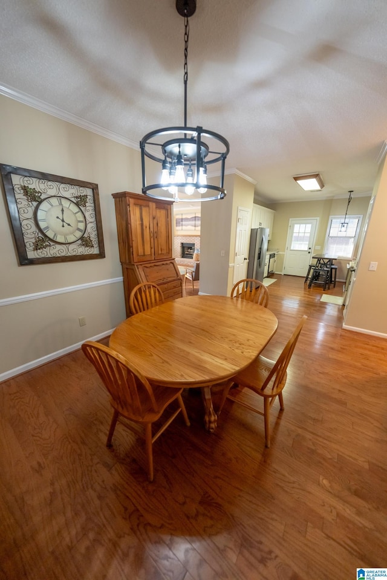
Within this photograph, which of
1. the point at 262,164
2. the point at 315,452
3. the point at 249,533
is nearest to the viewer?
the point at 249,533

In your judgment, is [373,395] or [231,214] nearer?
[373,395]

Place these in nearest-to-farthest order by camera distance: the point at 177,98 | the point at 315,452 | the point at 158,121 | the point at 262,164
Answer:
the point at 315,452 < the point at 177,98 < the point at 158,121 < the point at 262,164

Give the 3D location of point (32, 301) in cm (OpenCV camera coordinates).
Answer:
(-170, 12, 212)

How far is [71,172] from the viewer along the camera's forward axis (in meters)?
2.19

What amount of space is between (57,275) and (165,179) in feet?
5.61

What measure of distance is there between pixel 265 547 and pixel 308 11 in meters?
2.74

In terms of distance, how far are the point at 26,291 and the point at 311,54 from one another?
3032 mm

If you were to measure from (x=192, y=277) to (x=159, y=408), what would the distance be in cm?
442

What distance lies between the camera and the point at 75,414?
1.67 metres

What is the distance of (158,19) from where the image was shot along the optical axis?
113 centimetres

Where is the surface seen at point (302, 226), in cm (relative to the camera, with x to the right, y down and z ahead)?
(356, -209, 657)

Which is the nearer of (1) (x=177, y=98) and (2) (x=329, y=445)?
(2) (x=329, y=445)

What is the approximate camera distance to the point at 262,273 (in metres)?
5.46

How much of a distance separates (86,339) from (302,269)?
680 centimetres

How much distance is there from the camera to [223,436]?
1505mm

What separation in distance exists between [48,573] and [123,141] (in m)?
3.60

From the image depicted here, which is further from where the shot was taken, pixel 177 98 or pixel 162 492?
pixel 177 98

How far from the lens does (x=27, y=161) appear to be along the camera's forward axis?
1.89 metres

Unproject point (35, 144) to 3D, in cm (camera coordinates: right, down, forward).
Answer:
(-152, -140, 192)

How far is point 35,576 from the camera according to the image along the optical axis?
0.89m

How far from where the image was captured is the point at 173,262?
3.20 m

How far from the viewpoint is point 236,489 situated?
47.1 inches
